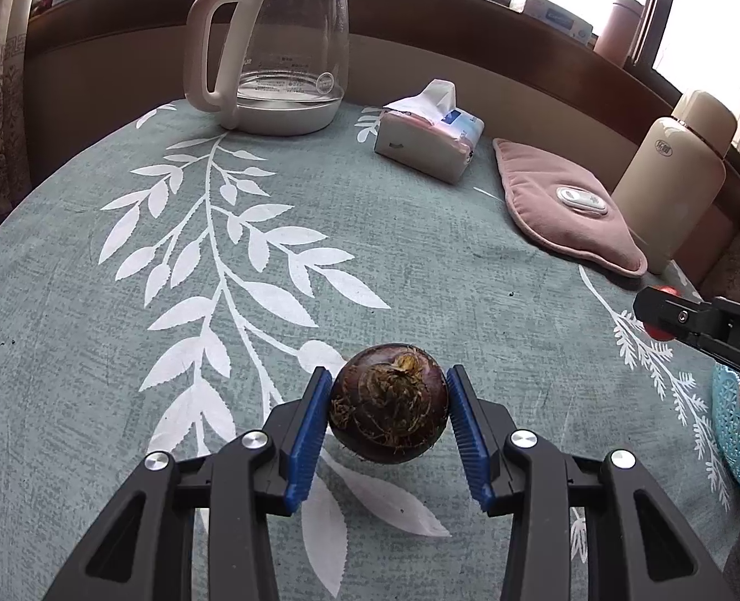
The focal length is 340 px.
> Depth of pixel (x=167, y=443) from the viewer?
approx. 11.3 centimetres
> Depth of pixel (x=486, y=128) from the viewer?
approx. 47.9 centimetres
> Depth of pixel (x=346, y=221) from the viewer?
approx. 23.0 centimetres
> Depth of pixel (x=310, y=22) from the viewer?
approx. 25.7 centimetres
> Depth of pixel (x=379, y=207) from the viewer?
approx. 24.6 centimetres
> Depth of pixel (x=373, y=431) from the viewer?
approx. 10.2 centimetres
